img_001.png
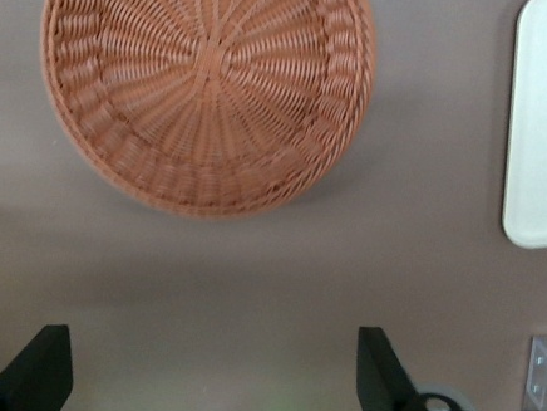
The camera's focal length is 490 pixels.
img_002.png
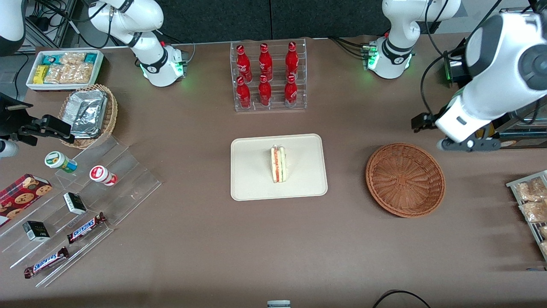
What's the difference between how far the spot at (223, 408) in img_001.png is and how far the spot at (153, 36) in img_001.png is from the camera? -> The distance from the camera to the spot at (223, 408) in img_001.png exceeds that to the spot at (153, 36) in img_001.png by 19.3 cm.
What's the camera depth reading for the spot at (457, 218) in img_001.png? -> The distance between the lens and the spot at (457, 218) in img_001.png is 53.5 cm.
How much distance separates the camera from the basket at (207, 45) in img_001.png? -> Along the camera's viewing axis, the basket at (207, 45) in img_001.png is 44.9 cm out.
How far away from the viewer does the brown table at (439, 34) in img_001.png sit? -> Along the camera's viewing axis, the brown table at (439, 34) in img_001.png is 46.0 cm out.
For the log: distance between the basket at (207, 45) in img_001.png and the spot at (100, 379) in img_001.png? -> The spot at (100, 379) in img_001.png lies at a distance from the basket at (207, 45) in img_001.png of about 43.8 cm.
